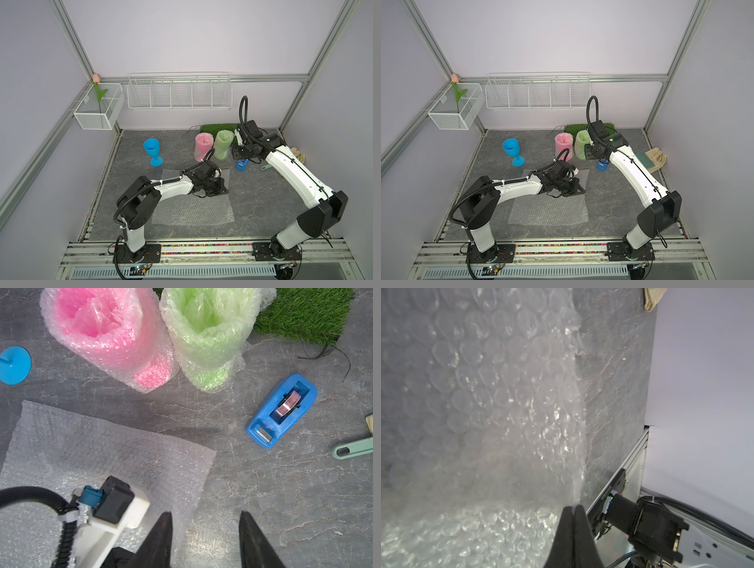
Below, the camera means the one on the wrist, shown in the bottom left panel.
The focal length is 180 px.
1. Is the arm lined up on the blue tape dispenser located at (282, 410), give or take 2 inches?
no
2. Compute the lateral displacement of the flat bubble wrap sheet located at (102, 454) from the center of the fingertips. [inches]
left 7.6
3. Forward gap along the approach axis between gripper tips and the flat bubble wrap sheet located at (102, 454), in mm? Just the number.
210
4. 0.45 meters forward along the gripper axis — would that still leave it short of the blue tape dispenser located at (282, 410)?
no
